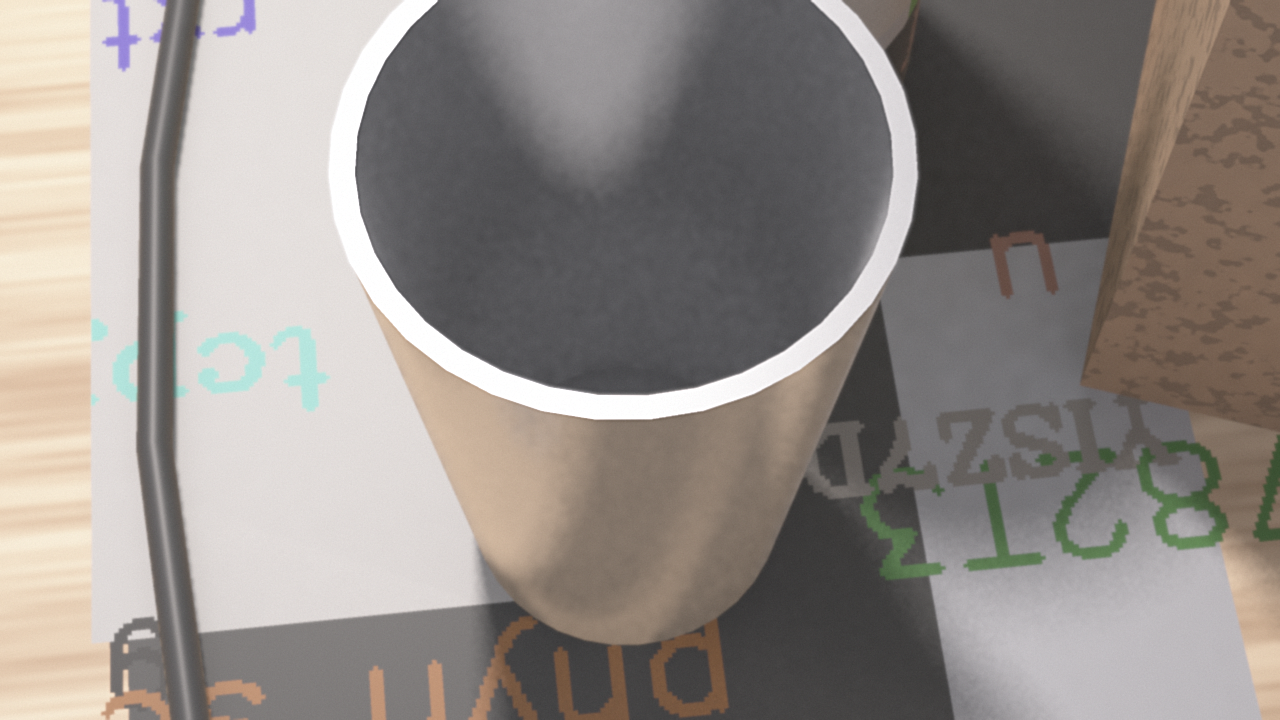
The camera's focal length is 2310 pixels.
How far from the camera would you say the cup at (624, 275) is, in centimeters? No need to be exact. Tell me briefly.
About 37 cm.

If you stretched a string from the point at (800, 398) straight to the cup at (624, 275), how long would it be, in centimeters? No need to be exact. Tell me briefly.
About 9 cm.

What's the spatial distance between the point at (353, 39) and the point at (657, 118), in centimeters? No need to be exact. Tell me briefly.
Approximately 11 cm.

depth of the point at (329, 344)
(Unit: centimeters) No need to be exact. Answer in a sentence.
I'd say 40 cm.

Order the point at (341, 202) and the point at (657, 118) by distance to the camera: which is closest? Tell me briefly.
The point at (341, 202), by the look of it.

